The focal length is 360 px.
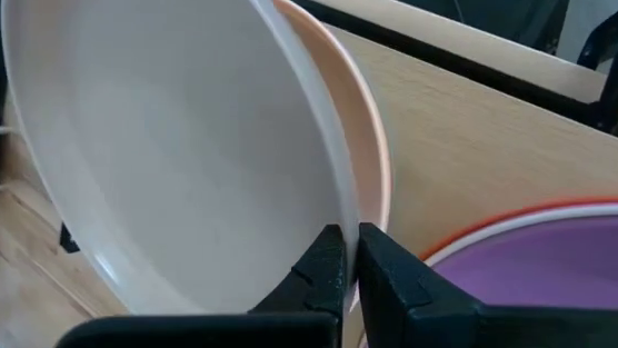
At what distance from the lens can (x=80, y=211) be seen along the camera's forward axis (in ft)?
0.582

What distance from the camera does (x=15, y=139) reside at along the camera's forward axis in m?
0.574

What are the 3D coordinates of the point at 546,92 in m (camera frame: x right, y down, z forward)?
(0.171, -0.058, 0.256)

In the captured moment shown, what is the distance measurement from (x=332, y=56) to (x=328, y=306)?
5.59 inches

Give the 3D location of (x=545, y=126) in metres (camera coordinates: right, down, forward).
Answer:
(0.099, -0.020, 0.150)

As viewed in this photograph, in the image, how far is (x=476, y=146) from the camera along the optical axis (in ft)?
0.531

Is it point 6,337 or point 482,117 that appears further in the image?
point 6,337

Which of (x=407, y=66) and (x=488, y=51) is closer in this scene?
(x=407, y=66)

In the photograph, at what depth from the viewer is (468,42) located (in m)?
0.277

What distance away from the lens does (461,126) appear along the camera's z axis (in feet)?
0.536

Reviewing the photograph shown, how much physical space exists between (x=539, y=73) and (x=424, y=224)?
16.9 cm

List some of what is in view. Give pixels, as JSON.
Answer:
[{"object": "peach plate", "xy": [367, 145]}, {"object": "pale grey plate", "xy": [165, 145]}]

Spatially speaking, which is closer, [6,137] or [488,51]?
[488,51]

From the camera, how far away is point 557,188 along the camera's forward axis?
15.0cm

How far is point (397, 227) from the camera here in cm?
18.2

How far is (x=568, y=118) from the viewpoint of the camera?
0.147 meters

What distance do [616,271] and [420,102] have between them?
0.099 meters

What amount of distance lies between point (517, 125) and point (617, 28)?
0.173 m
